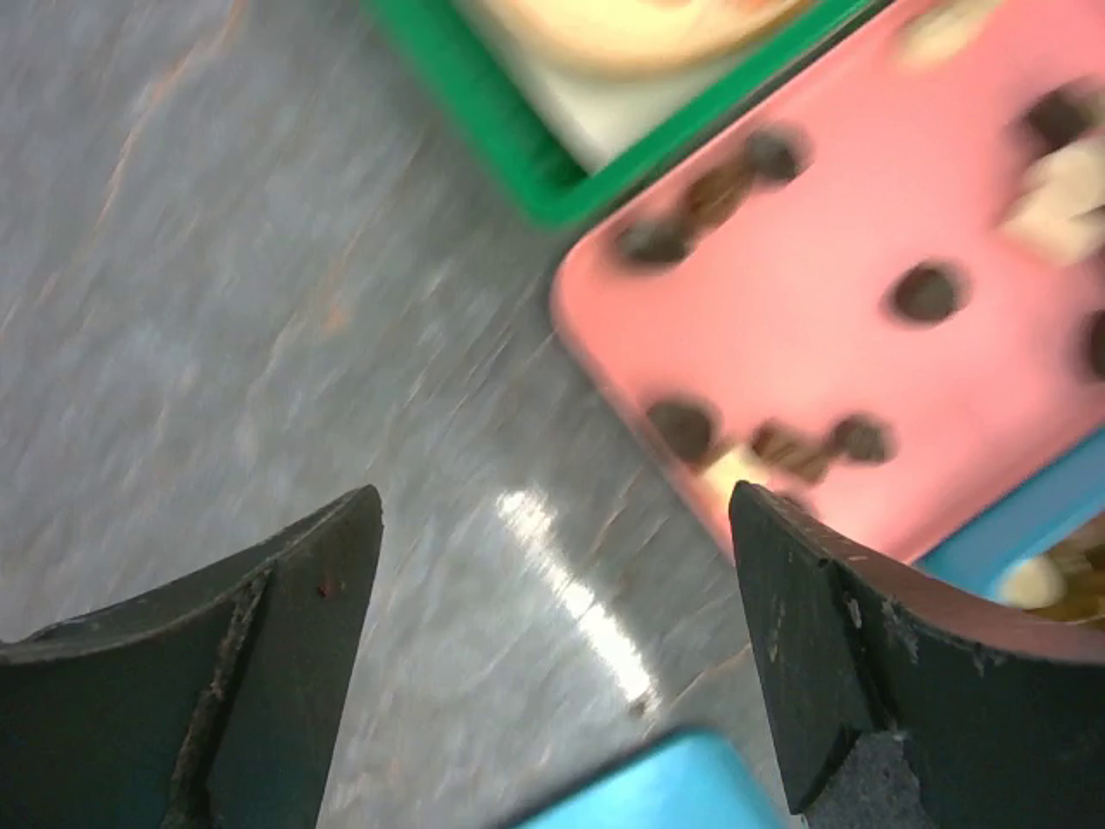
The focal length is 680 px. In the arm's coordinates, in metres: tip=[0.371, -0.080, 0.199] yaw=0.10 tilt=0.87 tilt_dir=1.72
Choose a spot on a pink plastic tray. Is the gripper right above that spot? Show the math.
Pink plastic tray: pixel (765, 327)
Spot straight below the gripper: (586, 451)
Offset right in the image ≈ 0.090 m
Offset up in the image ≈ 0.061 m
Image right, in the arm's axes = (cos(yaw), sin(yaw)) = (cos(0.10), sin(0.10)) = (0.995, 0.100)
Image up, in the arm's axes = (-sin(yaw), cos(yaw)) = (-0.100, 0.995)
Move = offset right * image right + offset up * image up = 0.090 * (0.995, 0.100) + 0.061 * (-0.100, 0.995) = (0.083, 0.070) m
Goal = tip + move = (0.371, -0.080) + (0.083, 0.070) = (0.454, -0.010) m
Distance to move = sqrt(0.083^2 + 0.070^2) = 0.109 m
Lined up (within 0.02 m)? 0.109 >= 0.02, so no
